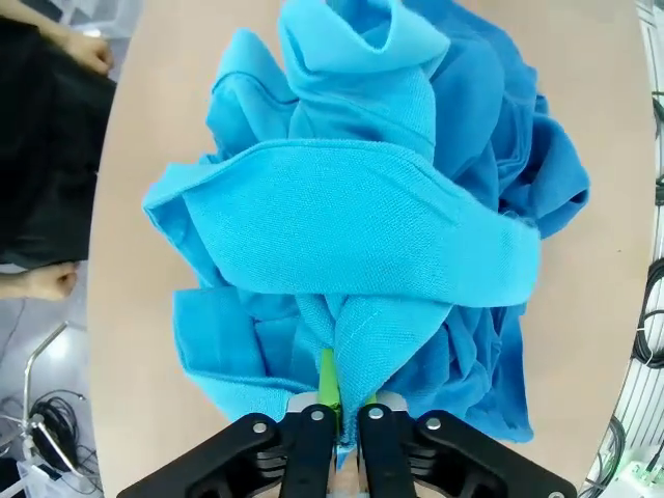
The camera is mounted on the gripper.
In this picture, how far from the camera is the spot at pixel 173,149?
Roughly 0.327 m
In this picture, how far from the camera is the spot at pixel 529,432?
Roughly 0.261 m
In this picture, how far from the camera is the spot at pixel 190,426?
Roughly 0.338 m
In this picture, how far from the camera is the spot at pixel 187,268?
Roughly 0.330 m
